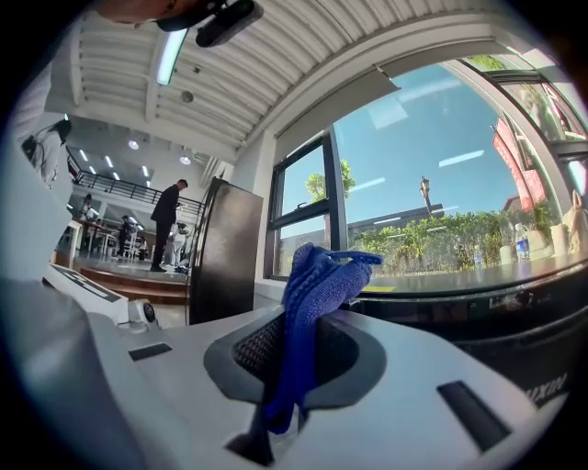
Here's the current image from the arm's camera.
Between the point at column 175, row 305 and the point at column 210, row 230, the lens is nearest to the point at column 210, row 230.
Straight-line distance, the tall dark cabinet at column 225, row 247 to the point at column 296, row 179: 118.3 cm.
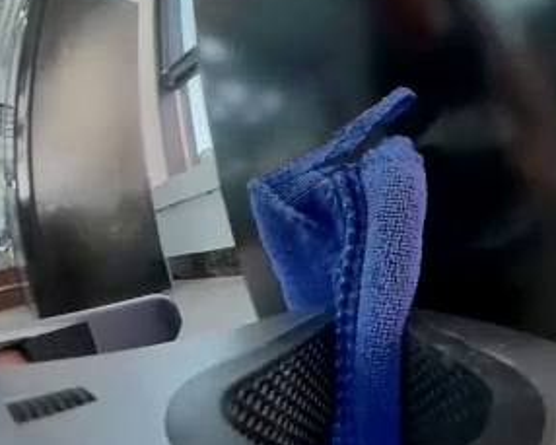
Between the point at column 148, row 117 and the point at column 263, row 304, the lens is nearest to the point at column 263, row 304.
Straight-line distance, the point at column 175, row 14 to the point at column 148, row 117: 70.1 cm.
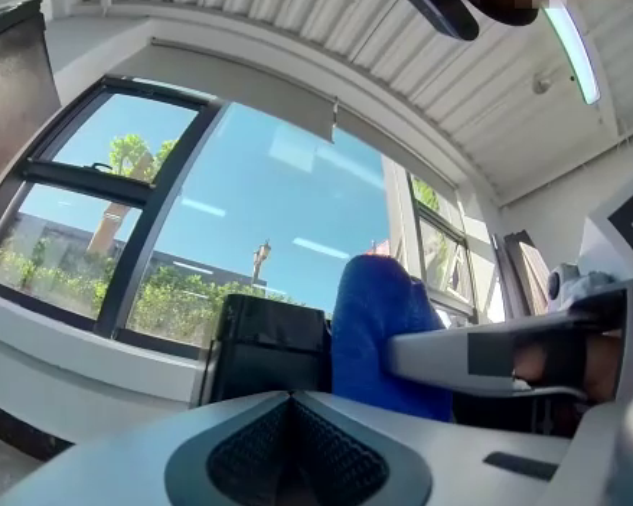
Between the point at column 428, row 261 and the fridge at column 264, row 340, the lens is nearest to the fridge at column 264, row 340.
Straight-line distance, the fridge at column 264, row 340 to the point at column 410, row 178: 229.0 cm.
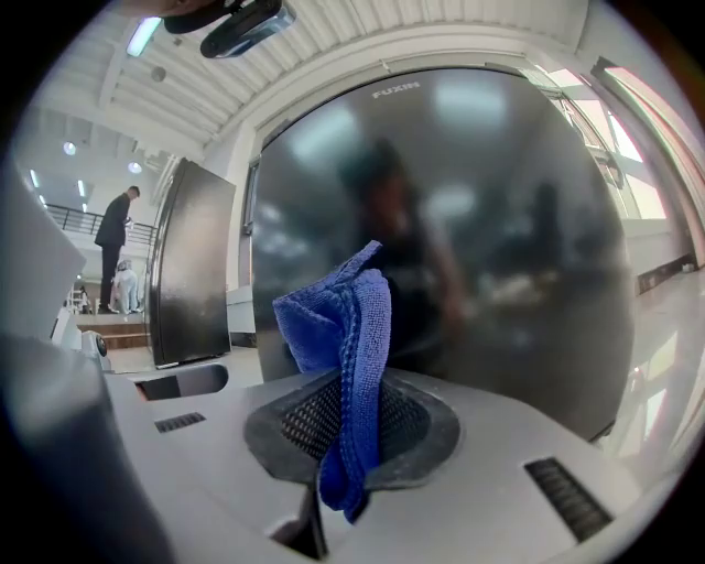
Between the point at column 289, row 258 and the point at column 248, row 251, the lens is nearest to the point at column 289, row 258.
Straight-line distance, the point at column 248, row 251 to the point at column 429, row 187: 182.5 cm.
